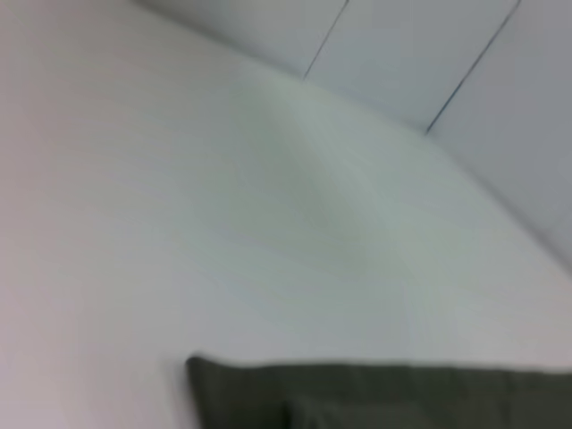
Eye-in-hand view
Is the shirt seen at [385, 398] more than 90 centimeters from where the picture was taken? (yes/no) No
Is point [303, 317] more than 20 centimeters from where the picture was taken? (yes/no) Yes
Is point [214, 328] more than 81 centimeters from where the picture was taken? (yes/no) No
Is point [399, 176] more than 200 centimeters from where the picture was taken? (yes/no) No
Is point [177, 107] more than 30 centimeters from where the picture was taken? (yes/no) Yes
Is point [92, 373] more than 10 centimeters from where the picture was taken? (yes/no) Yes
